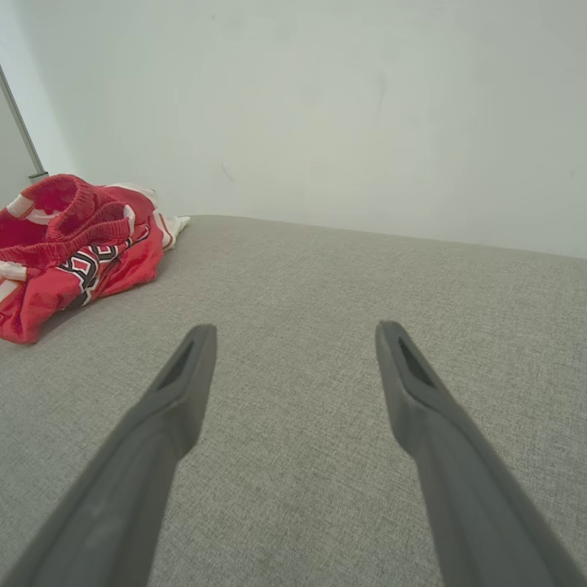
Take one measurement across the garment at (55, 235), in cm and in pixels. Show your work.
True size ~ 11.5 cm
Opposite edges: (30, 188), (91, 301)
Size in the image = sqrt((91 - 30)**2 + (301 - 188)**2) = 128 px
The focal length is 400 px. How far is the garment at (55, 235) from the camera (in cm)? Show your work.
Depth = focal length * true size / size in the image = 400 * 11.5 / 128 = 35.9 cm
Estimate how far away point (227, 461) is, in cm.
20.3
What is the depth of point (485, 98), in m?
0.481
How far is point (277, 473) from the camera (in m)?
0.194
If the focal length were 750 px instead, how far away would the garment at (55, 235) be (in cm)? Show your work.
Depth = focal length * true size / size in the image = 750 * 11.5 / 128 = 67.4 cm
